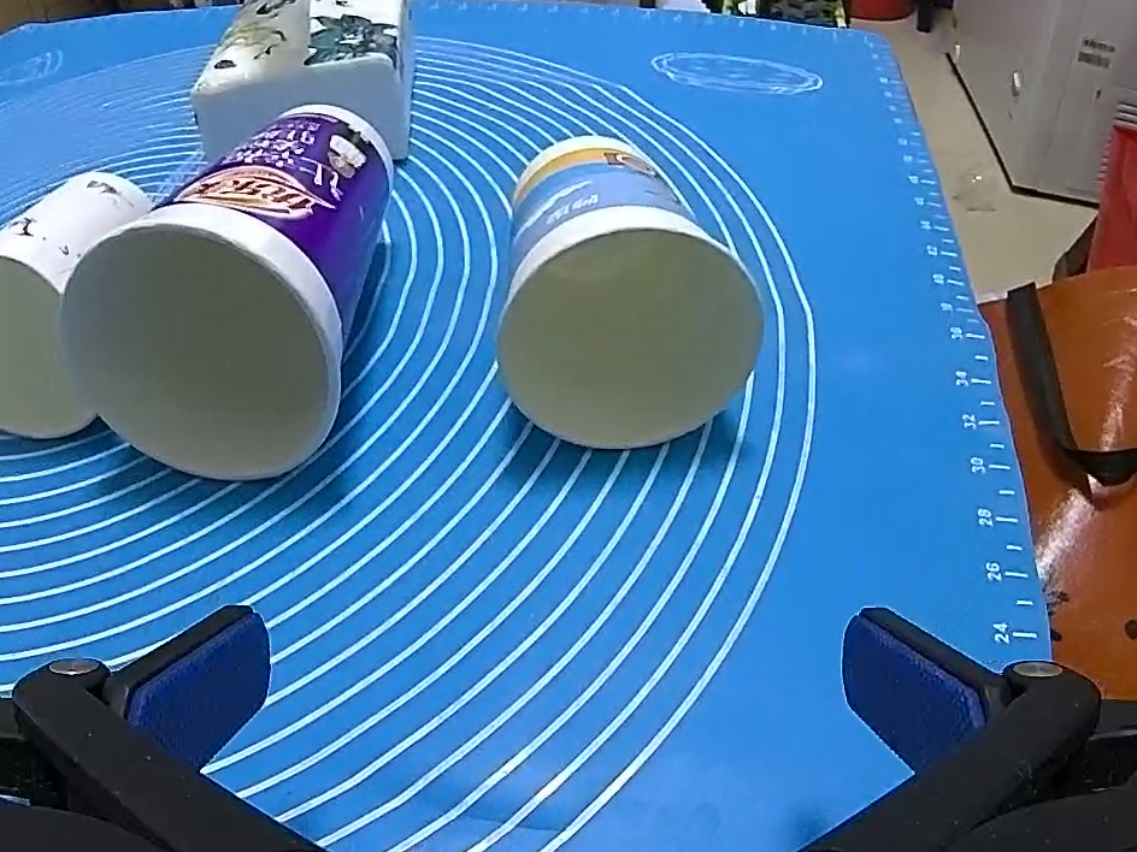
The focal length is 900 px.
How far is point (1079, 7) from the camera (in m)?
1.027
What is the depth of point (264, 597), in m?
0.214
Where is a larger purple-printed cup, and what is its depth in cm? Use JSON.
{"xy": [207, 320], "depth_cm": 20.9}
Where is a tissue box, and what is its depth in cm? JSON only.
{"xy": [354, 60], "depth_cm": 33.8}
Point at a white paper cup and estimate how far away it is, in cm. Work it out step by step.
Location: (629, 331)
Edge pixels: (508, 390), (697, 222)
Span in the image = sqrt((697 - 508)^2 + (390 - 222)^2) = 253 px
Physical span: about 6.5 cm
Distance = focal length * physical span / span in the image = 900 * 6.5 / 253 = 23.1 cm
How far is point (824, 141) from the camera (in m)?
0.391
